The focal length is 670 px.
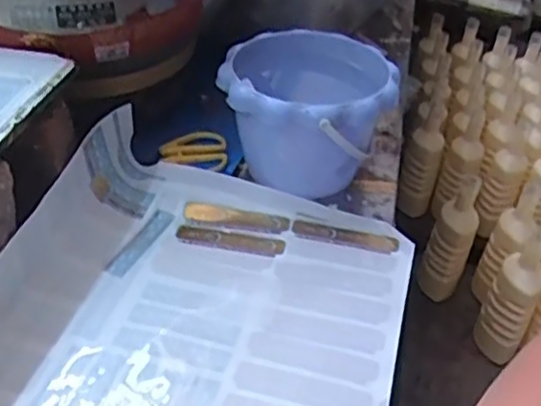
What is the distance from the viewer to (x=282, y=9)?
0.77m

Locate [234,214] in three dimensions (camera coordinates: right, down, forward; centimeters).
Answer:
(-3.2, 1.0, 59.6)

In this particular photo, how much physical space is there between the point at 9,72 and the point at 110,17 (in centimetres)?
8.7

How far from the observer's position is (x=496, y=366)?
1.19 metres

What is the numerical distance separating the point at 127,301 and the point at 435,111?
1091 mm

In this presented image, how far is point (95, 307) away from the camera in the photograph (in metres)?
0.51

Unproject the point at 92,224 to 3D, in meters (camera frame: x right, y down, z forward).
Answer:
(-0.146, 0.018, 0.559)

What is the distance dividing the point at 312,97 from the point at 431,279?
2.326 feet

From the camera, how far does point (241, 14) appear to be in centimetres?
81.0

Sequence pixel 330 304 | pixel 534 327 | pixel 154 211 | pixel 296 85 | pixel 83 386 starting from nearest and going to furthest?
pixel 83 386, pixel 330 304, pixel 154 211, pixel 296 85, pixel 534 327

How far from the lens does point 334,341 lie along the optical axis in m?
0.49

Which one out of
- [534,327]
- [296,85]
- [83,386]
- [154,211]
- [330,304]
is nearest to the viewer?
[83,386]

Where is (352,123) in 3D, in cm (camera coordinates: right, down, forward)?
(6.6, -6.4, 53.7)

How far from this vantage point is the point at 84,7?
52.1 cm

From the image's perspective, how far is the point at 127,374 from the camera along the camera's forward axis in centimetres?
46.6

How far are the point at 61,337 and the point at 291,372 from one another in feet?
0.54

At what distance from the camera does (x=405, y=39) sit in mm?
896

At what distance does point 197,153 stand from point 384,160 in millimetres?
185

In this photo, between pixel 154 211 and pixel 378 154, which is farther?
pixel 378 154

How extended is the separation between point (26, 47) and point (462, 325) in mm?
993

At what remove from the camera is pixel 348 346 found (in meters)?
0.49

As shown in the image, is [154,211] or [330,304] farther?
[154,211]

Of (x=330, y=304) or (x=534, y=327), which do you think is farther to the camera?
(x=534, y=327)
